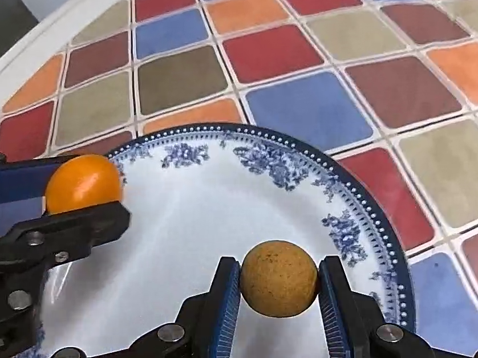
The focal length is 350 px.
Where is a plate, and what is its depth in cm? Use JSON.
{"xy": [217, 145], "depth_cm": 20.5}
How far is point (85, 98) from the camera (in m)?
0.260
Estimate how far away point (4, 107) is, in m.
0.271
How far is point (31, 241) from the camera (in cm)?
9.9
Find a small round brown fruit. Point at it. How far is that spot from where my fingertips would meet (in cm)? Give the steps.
Where the fingertips would meet: at (282, 269), depth ~ 12.9 cm
Small round brown fruit: at (278, 279), depth ~ 10.7 cm
Forward = object depth - fingertip depth = 10.7 - 12.9 = -2.2 cm
Right of the fingertips ~ -0.1 cm
Down from the fingertips ~ -0.3 cm
Straight-line distance = sqrt(forward**2 + right**2 + down**2) = sqrt((-2.2)**2 + (-0.1)**2 + (-0.3)**2) = 2.2 cm
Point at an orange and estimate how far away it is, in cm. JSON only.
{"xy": [83, 182], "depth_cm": 13.2}
